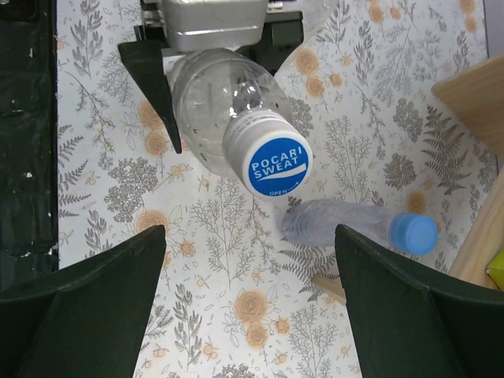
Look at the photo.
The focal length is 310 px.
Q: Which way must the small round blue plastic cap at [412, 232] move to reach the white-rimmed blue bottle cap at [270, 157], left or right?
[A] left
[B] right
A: A
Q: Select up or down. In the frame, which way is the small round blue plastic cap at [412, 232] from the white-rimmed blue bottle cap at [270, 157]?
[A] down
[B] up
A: A
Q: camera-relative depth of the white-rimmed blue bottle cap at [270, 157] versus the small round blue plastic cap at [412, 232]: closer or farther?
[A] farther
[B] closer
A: B
